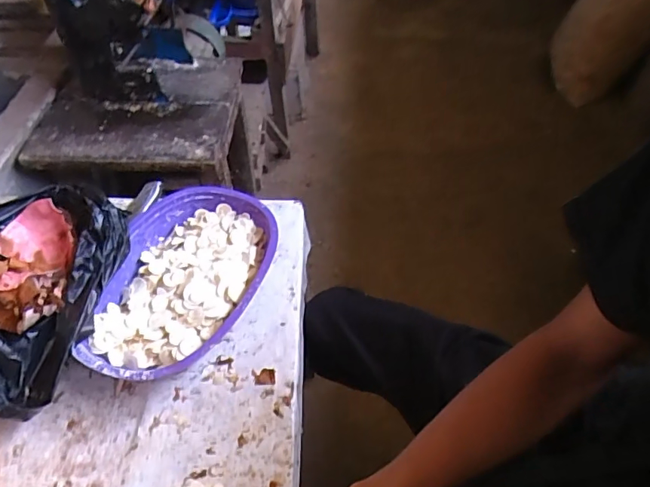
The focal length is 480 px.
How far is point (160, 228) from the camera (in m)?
0.608
